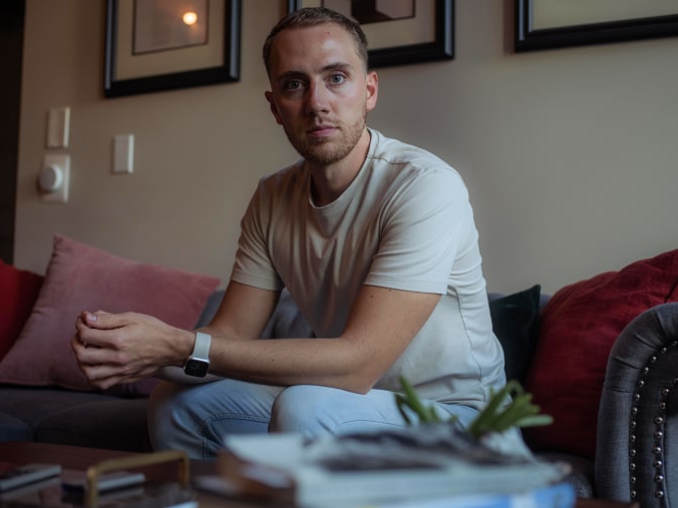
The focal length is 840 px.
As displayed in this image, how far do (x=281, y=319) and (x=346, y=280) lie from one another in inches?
24.4

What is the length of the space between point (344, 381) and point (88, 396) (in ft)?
3.64

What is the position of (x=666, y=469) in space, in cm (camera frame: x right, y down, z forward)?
(54, 36, 138)

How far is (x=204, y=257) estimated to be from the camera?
2.73m

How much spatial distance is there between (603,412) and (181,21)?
6.53 ft

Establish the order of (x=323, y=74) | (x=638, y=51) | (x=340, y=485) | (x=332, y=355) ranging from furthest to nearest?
(x=638, y=51) > (x=323, y=74) > (x=332, y=355) > (x=340, y=485)

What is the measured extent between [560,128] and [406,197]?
0.80 m

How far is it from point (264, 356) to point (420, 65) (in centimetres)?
122

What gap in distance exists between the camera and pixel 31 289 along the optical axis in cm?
266

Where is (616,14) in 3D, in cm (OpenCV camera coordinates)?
(69, -60, 208)

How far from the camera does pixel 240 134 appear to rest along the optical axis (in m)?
2.67

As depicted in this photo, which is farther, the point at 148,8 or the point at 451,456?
the point at 148,8

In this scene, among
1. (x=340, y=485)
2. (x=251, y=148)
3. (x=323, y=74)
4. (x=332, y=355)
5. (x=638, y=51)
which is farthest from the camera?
(x=251, y=148)

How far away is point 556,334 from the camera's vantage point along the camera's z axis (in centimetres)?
173

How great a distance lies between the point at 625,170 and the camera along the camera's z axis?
2080mm

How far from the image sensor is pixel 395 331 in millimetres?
1417

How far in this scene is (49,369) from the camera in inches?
93.5

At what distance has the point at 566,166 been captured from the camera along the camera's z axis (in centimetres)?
215

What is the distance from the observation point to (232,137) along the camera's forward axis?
2686 millimetres

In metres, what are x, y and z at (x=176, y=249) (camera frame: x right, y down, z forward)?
(-0.54, -0.01, 2.79)

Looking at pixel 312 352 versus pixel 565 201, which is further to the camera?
pixel 565 201

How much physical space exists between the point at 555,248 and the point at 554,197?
0.13 meters

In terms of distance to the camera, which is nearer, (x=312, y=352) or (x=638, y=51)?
(x=312, y=352)
